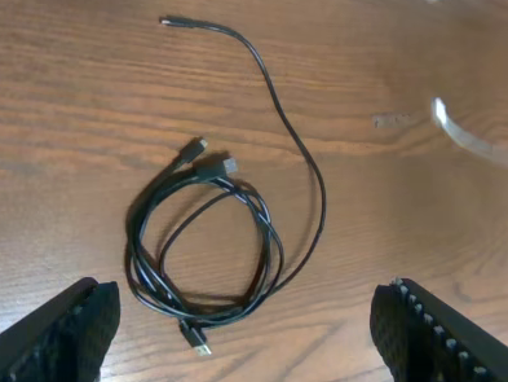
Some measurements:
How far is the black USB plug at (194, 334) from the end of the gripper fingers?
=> I estimate 29.8 cm.
